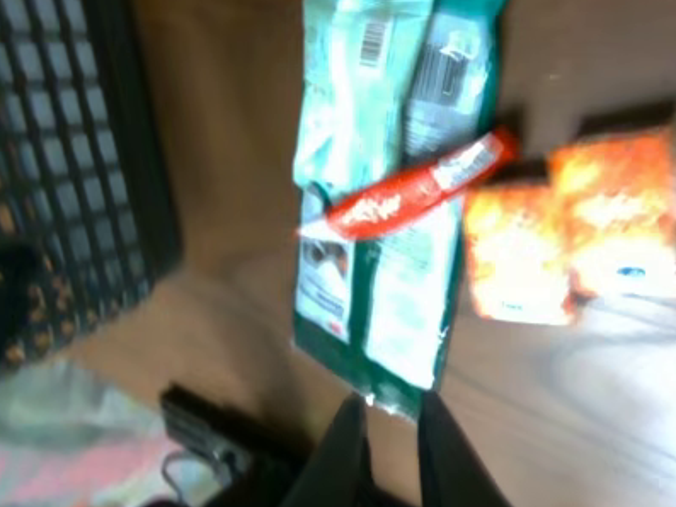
<question>Is it the case that the point at (513, 376) lies farther from the camera than the point at (203, 130)? Answer yes or no.</question>
<answer>no</answer>
<question>Distance of the point at (540, 170) from the lens? I need it in millimeters.</question>
<answer>281</answer>
<question>Estimate depth: the point at (576, 341). I need it in millimeters.</question>
<answer>299</answer>
<question>Estimate the distance from the camera to the point at (159, 169). I need it in millimeters.</question>
<answer>515</answer>
<question>Does the point at (418, 288) sit beyond the 900 millimetres mark from the camera? Answer yes or no.</question>
<answer>no</answer>
<question>Looking at this photo, what's the depth of the point at (338, 111)? I need it in millimeters.</question>
<answer>319</answer>
<question>How far is the point at (203, 130) from the point at (338, 111)? I need it in millimeters.</question>
<answer>187</answer>
